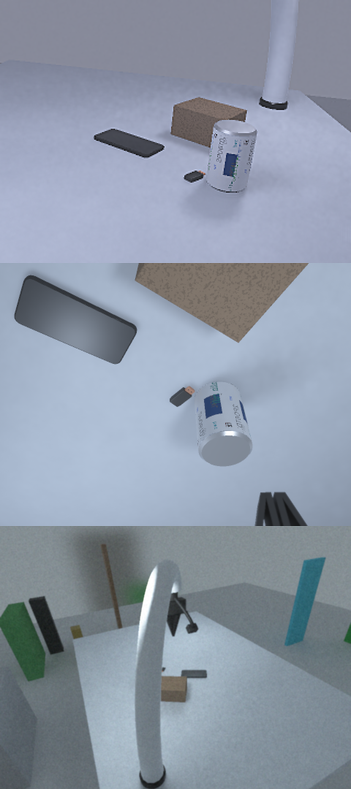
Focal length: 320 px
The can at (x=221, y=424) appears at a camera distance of 41.6 centimetres.
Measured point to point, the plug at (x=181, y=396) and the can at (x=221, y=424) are 10.2 centimetres apart.
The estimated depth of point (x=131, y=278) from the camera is 38.3 centimetres.
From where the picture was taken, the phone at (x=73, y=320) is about 41.2 centimetres away.
